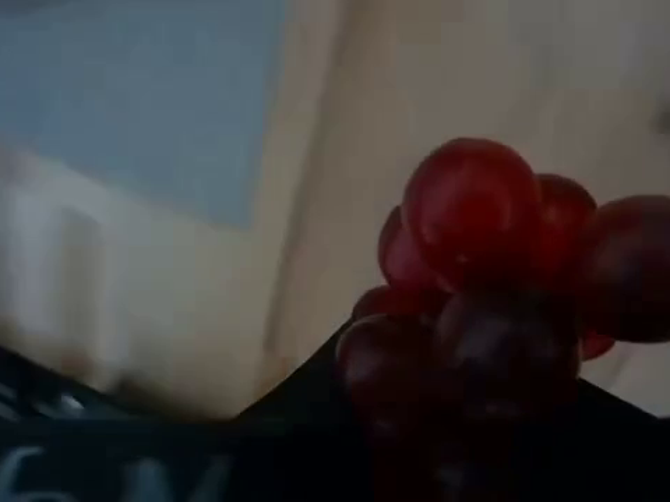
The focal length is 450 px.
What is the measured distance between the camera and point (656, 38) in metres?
0.129

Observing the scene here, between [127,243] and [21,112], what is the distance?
7.8 cm

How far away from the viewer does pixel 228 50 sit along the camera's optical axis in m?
0.180

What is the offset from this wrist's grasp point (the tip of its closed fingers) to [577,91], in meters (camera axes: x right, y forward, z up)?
(0.059, 0.033, 0.073)

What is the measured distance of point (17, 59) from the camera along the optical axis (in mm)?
219

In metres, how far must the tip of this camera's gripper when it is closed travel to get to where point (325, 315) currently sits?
0.102

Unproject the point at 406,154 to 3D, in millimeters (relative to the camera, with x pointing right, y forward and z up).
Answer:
(27, 169, 36)

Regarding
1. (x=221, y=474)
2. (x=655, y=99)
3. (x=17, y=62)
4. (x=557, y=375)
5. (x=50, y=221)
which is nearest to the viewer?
(x=221, y=474)

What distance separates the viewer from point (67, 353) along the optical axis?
11.11 inches

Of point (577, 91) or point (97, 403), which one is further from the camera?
point (97, 403)

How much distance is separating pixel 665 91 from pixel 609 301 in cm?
11.5

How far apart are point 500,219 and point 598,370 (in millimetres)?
142

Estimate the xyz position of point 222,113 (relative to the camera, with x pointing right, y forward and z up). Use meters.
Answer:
(-0.046, 0.191, 0.056)

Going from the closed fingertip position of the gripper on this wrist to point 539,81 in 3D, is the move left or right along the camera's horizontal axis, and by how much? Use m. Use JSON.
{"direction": "right", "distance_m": 0.048}

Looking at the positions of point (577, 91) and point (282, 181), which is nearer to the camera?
point (577, 91)

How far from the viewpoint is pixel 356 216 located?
0.185 metres

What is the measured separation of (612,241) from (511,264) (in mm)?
14

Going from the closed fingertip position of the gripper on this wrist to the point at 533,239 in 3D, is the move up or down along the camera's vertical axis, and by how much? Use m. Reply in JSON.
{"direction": "up", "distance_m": 0.022}

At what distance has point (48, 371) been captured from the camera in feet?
0.940

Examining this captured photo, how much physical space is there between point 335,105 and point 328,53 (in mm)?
18

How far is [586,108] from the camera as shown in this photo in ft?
0.465

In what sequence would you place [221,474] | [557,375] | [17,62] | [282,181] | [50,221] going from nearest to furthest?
[221,474] → [557,375] → [282,181] → [17,62] → [50,221]

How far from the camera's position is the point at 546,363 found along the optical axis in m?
0.059

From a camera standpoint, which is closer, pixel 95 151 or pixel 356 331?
pixel 356 331

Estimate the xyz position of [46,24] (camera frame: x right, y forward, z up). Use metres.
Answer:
(-0.124, 0.206, 0.098)

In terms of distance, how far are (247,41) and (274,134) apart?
0.117 ft

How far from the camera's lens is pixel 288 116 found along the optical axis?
0.181 meters
